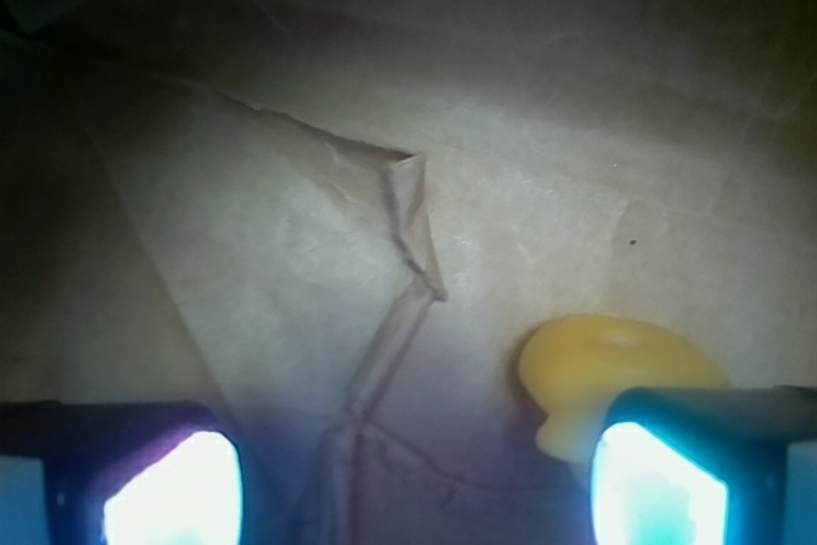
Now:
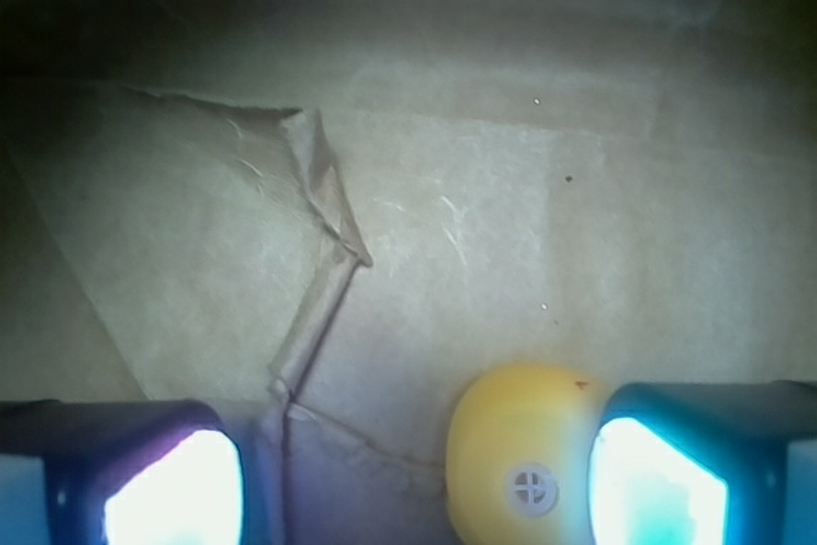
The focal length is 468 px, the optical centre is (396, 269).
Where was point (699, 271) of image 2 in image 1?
[733, 341]
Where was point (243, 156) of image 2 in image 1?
[333, 179]
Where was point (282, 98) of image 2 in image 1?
[376, 124]
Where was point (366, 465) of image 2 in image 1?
[422, 478]
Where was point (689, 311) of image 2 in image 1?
[719, 375]
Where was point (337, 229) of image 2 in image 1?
[423, 266]
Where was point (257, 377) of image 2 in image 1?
[331, 394]
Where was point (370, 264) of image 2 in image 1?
[445, 299]
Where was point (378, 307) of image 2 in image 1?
[449, 339]
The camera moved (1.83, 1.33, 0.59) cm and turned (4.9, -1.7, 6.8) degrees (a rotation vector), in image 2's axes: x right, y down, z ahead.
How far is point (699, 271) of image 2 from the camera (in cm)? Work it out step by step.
In image 1: (733, 341)
Lens distortion: too large to triangulate
Estimated depth ≈ 8.0 cm
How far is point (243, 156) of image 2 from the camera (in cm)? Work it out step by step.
In image 1: (333, 179)
Lens distortion: small
With the camera's turn undone = (333, 179) rotated by (-4.9, 1.7, -6.8) degrees = (340, 227)
Disparity in x = 340 - 243 = 97 px
Pixels from centre = 340 - 396 = -56 px
Depth = (focal length · move right - pixels from centre · move ahead) / disparity = (468 · 1.83 - (-56) · 0.59) / 97 = (856.44 - (-33.04)) / 97 = 889.48 / 97 = 9.2 cm
